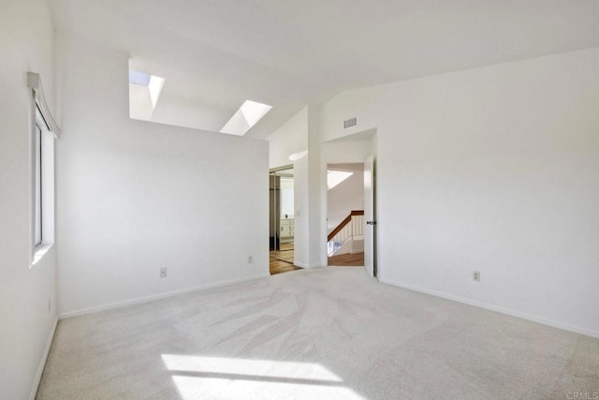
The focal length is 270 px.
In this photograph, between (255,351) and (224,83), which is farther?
(224,83)

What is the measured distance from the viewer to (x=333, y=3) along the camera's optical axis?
2.36 metres

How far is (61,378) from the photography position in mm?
1884

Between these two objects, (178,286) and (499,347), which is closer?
(499,347)

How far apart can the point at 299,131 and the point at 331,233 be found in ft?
9.14

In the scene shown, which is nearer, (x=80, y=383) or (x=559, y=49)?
(x=80, y=383)

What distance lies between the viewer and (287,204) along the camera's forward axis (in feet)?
27.5

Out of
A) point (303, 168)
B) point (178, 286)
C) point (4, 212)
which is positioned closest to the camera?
point (4, 212)

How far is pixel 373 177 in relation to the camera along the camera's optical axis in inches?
185

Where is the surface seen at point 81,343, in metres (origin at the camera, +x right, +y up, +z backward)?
(-1.89, -1.24, -2.36)

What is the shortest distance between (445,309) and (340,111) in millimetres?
3453

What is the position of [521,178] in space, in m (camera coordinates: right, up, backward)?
(2.38, 0.23, -2.91)

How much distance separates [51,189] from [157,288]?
5.22 feet

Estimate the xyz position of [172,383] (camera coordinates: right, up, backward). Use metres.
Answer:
(-0.86, -1.24, -1.83)

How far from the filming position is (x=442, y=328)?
264cm

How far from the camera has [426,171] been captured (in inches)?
147

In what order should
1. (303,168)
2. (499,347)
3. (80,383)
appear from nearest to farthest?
(80,383) → (499,347) → (303,168)

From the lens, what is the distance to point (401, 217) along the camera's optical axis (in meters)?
4.00

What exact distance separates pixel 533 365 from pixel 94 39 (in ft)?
16.9

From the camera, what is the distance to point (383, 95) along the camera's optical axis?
4.18 metres

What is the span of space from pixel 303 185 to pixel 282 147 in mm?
1112

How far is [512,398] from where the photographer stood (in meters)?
1.69

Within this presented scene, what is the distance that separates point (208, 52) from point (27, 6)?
180cm
